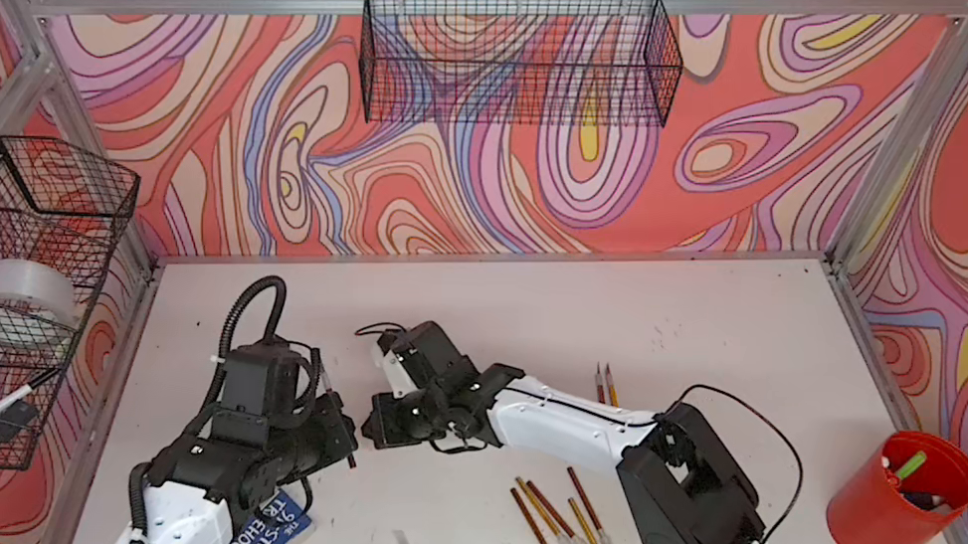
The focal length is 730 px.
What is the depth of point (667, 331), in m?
1.129
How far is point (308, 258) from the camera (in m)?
1.256
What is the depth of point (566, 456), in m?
0.689
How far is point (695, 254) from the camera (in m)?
1.265
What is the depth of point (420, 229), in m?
1.222
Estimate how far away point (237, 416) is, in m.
0.619
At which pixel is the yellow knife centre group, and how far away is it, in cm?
(518, 481), 96.2 cm
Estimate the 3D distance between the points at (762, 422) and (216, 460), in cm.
45.2
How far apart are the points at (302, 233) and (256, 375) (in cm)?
64.6
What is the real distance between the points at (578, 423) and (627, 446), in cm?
6.4
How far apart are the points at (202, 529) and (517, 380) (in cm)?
34.8
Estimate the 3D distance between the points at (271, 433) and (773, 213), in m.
0.934
